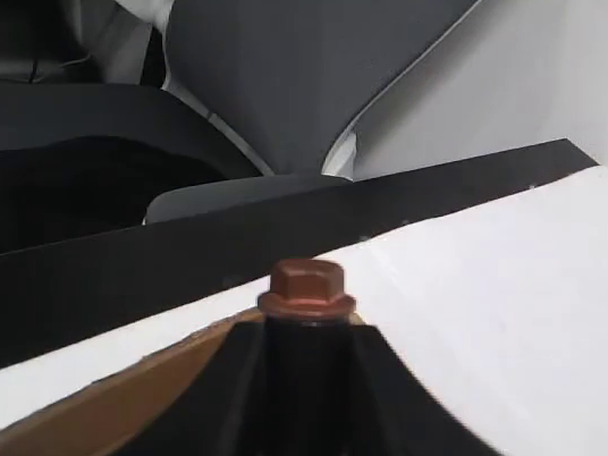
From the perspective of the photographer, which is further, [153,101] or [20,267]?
[153,101]

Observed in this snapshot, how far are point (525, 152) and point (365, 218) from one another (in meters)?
0.262

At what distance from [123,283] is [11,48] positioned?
4.583 ft

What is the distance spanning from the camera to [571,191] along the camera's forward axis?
0.538 meters

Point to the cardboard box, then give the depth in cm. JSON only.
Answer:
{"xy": [95, 438], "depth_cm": 21.3}

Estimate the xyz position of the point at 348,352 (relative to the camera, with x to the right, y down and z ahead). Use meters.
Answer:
(0.009, 0.024, 0.110)

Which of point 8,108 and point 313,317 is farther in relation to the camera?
point 8,108

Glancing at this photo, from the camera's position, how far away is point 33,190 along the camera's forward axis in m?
0.668

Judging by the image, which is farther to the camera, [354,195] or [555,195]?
[555,195]

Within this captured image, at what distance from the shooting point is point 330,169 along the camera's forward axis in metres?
0.696

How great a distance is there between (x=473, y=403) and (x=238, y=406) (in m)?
0.254

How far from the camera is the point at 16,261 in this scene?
0.273 metres

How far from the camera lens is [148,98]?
918mm

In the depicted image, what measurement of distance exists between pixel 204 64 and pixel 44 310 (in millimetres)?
637

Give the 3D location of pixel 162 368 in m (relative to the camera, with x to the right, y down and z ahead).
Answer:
(-0.054, 0.054, 0.217)

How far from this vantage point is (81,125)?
0.809 m

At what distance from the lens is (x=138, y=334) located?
0.263m

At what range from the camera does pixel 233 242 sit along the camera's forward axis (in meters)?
0.335
